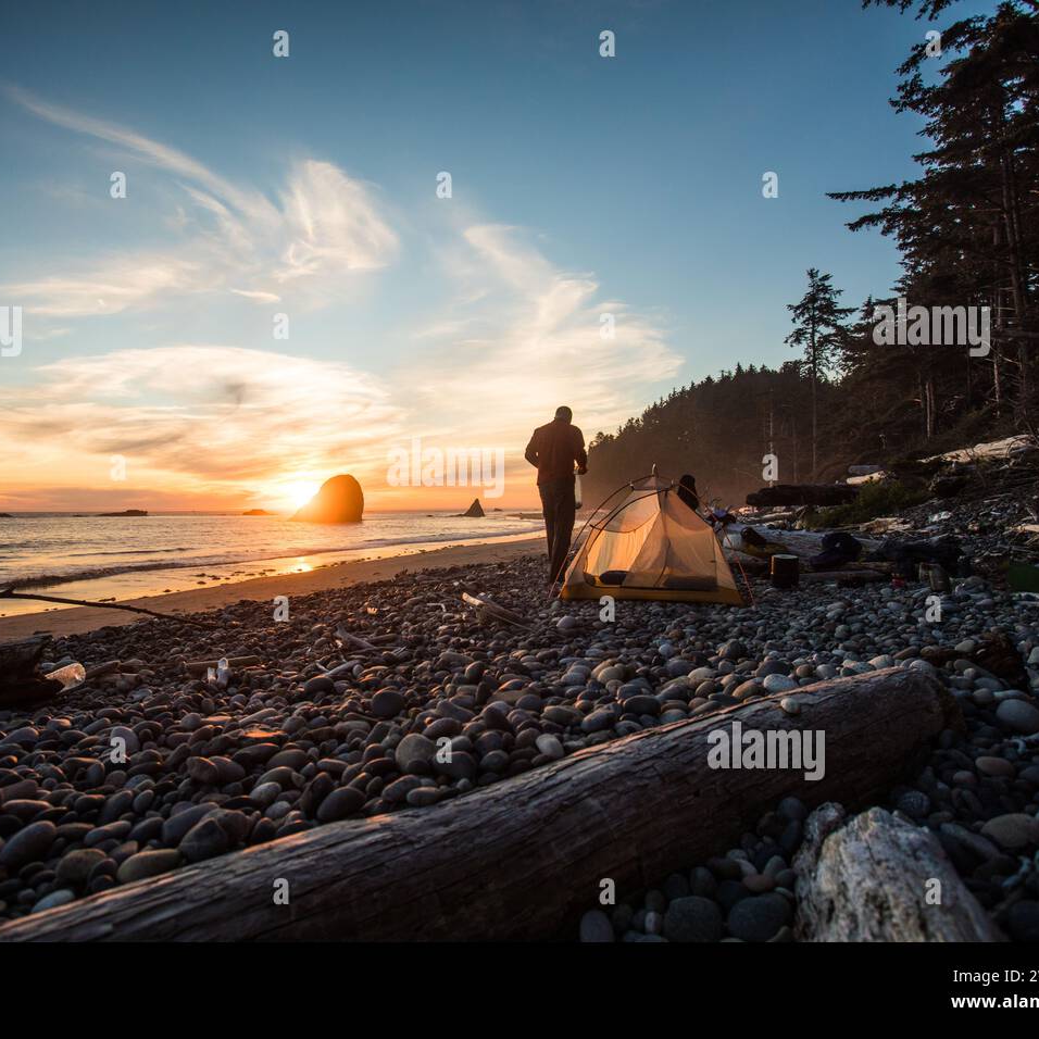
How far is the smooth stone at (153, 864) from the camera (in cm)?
265.8
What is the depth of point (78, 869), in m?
2.757
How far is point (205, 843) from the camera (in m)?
2.850
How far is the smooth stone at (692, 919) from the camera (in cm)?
229.7
